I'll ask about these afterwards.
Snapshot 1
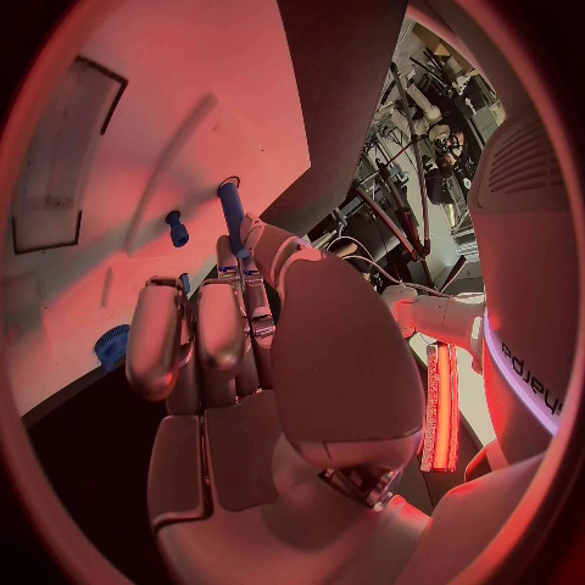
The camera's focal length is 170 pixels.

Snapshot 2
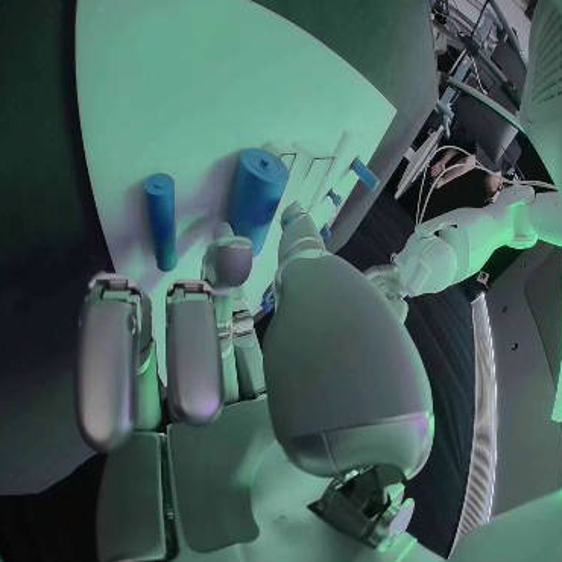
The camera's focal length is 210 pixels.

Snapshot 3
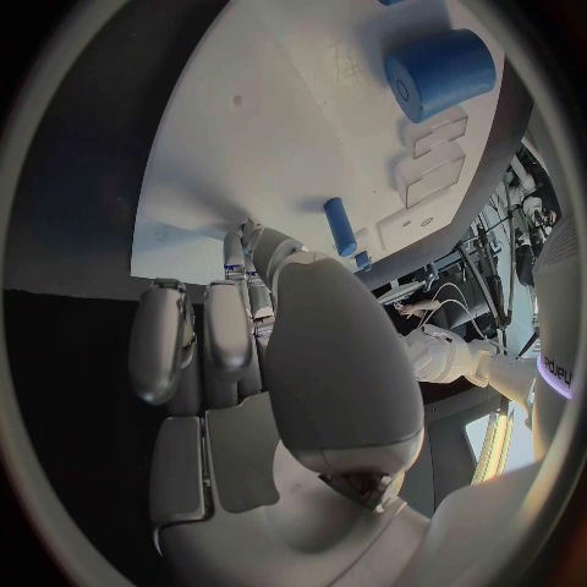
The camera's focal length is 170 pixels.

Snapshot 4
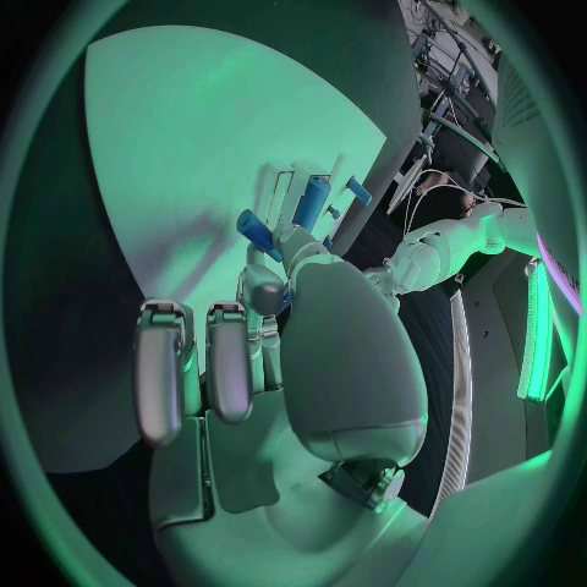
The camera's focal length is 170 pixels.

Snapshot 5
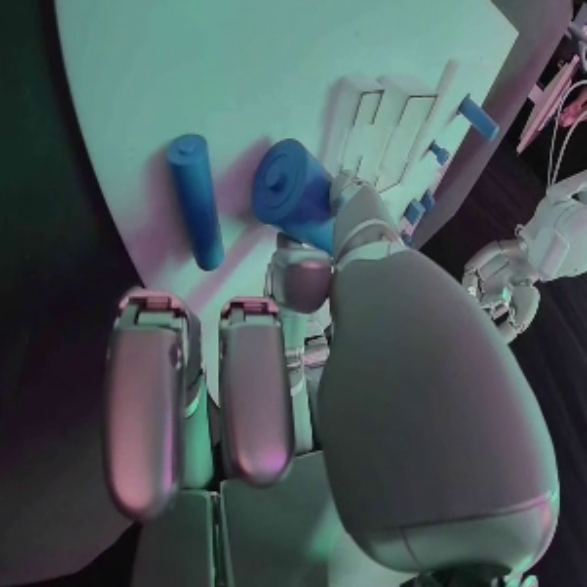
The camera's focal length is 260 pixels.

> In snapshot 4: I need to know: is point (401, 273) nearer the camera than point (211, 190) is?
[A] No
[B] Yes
A
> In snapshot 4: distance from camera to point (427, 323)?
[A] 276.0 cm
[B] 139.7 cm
B
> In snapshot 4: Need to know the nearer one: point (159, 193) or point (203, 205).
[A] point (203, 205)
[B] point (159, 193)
B
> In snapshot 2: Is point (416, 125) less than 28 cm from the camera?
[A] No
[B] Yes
A
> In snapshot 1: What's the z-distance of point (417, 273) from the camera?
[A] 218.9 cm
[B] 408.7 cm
A
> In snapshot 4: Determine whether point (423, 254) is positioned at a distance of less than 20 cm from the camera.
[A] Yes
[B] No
B
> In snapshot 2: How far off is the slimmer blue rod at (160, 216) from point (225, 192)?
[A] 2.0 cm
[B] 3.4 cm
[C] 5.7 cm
C
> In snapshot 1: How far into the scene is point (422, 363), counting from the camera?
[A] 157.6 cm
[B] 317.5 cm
A
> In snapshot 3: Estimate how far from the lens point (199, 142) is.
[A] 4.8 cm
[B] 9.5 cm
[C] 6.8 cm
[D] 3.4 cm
C
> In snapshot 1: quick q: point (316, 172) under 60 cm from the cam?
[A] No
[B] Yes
B
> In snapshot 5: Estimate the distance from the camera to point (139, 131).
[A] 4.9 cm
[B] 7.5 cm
B
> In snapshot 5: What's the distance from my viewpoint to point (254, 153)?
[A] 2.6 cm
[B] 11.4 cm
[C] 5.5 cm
B
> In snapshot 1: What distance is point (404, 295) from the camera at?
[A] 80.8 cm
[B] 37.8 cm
B
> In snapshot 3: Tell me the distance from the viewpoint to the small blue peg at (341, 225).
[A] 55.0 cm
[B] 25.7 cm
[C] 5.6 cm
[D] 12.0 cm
D
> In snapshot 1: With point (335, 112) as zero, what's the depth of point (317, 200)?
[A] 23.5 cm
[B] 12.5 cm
A
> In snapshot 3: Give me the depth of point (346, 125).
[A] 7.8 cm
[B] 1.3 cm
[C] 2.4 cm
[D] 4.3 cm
A
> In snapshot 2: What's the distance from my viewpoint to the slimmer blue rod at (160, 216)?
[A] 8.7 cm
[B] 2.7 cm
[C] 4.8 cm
A
